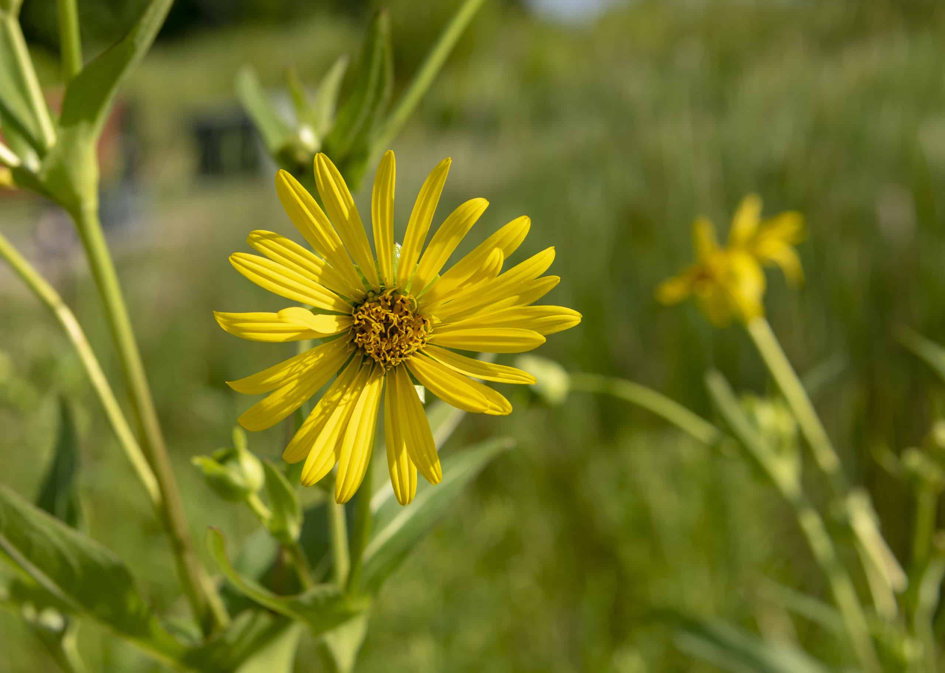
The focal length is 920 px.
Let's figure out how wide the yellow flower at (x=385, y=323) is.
2.7 inches
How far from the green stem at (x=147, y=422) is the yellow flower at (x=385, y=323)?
2.0 inches
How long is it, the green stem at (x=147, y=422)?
3.5 inches
